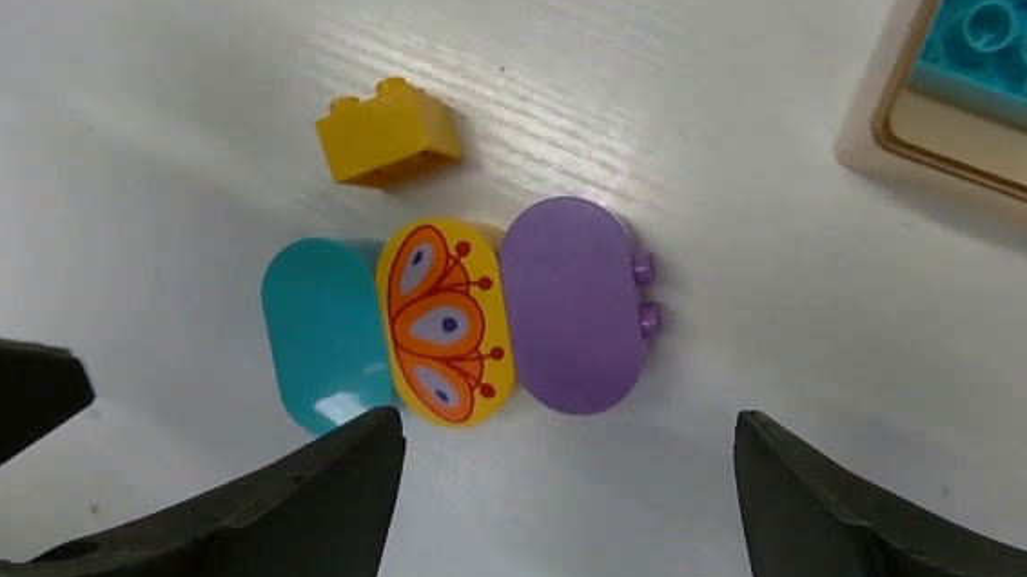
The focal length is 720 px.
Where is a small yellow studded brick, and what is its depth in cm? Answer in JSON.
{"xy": [383, 131], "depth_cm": 20.4}
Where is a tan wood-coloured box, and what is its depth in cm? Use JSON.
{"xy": [868, 140], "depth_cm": 21.3}
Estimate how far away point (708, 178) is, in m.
0.223
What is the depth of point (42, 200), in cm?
25.6
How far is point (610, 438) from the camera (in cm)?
23.9
